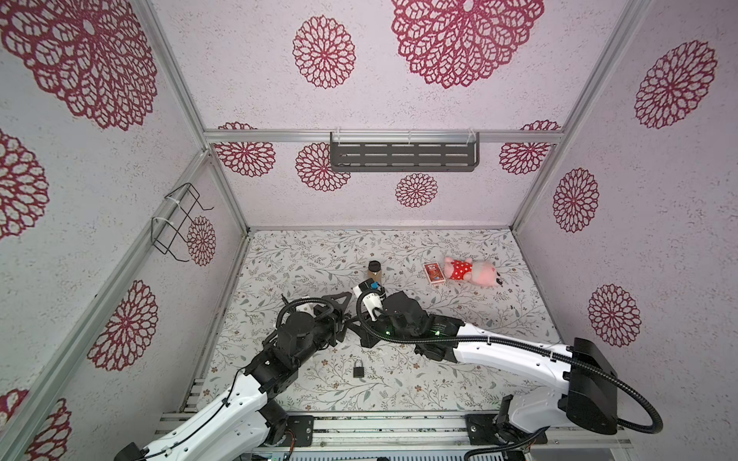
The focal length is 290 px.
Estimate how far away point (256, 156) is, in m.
1.016
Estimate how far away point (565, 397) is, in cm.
49.9
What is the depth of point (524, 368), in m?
0.469
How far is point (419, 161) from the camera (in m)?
0.952
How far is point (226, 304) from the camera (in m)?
1.024
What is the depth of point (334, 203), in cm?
118.5
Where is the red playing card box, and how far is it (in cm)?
(433, 271), 107.0 cm
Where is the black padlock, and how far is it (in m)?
(357, 372), 0.850 m
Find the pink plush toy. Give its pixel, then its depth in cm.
(484, 273), 100.8 cm
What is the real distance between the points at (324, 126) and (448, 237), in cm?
65.2
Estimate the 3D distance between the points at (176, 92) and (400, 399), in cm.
108.3
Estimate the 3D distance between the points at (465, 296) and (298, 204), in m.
0.748
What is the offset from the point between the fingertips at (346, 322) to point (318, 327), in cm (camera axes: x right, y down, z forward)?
-5.9, -0.9, -7.8
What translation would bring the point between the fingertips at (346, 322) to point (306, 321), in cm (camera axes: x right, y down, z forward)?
-6.8, -3.9, -15.6
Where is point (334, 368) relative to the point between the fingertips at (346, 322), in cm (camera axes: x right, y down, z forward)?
-4.4, 16.9, 13.0
